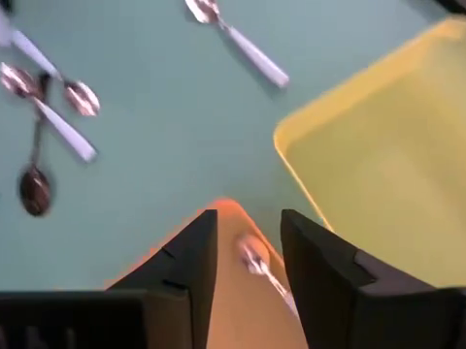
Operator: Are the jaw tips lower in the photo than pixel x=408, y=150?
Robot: yes
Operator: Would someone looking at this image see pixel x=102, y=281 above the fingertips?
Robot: no
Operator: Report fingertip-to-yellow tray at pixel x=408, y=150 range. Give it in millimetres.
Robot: 255
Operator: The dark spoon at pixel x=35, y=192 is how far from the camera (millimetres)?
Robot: 348
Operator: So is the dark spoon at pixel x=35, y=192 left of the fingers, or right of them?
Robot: left
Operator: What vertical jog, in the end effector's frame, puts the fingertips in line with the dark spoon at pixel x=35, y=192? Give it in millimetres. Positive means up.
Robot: -86
